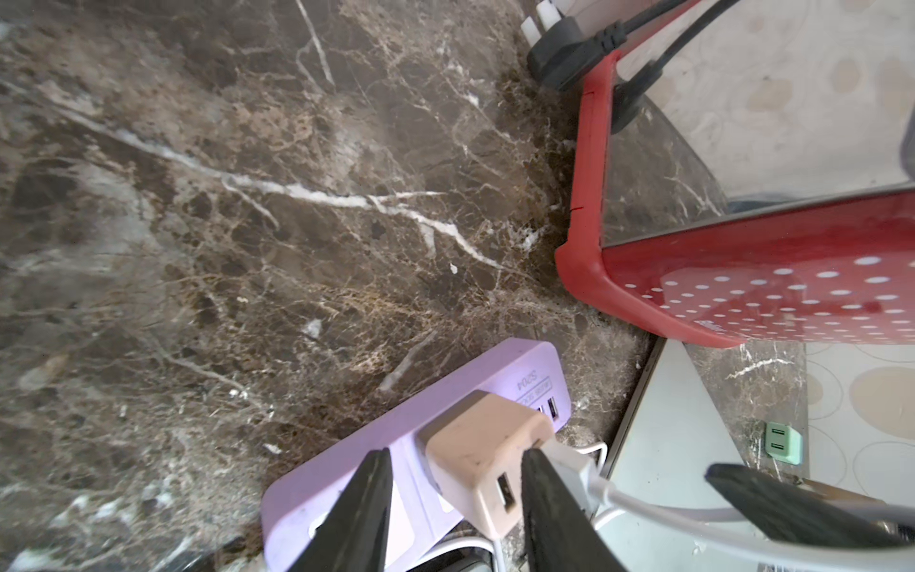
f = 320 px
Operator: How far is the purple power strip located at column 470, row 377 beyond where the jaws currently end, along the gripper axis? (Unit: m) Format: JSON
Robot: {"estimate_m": 0.070}
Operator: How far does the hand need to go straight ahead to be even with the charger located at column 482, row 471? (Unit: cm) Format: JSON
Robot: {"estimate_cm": 0.6}
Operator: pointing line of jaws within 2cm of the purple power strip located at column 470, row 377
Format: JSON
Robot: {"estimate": false}
